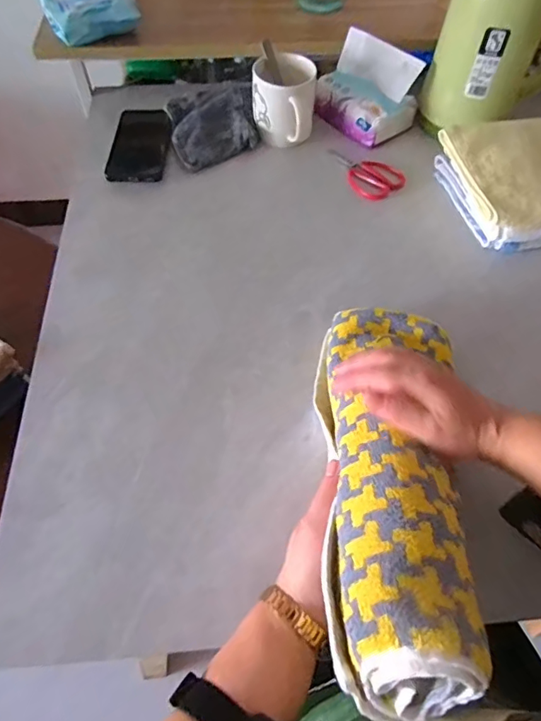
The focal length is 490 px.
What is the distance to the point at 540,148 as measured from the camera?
0.614 m

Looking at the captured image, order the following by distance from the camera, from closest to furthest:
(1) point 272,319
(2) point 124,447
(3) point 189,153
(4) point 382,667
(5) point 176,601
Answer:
(4) point 382,667 < (5) point 176,601 < (2) point 124,447 < (1) point 272,319 < (3) point 189,153

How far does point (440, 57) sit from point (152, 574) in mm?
708

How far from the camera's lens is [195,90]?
0.748 m

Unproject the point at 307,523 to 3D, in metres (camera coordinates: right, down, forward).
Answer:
(0.027, 0.120, 0.365)

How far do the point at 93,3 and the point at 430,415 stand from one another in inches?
27.24

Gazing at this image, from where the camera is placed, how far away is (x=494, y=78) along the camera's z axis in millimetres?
623

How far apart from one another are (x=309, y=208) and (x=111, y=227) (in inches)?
10.00

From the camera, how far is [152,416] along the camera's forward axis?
469 mm

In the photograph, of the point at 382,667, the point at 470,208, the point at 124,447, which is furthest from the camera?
the point at 470,208

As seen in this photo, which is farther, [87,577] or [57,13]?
[57,13]

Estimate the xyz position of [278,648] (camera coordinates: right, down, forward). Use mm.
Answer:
(5, 193, 334)

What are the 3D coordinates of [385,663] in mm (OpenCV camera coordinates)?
(60, 158, 261)

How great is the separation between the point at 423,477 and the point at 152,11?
839 millimetres

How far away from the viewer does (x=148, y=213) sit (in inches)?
24.14

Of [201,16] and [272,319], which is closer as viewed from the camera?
[272,319]

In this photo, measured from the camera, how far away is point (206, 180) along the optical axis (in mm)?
654

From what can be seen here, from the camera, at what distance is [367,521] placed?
0.322 metres

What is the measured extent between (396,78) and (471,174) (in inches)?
7.76

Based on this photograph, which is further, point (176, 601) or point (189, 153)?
point (189, 153)

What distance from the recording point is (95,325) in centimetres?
51.9

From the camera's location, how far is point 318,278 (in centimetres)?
58.0

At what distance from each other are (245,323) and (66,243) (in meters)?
0.249
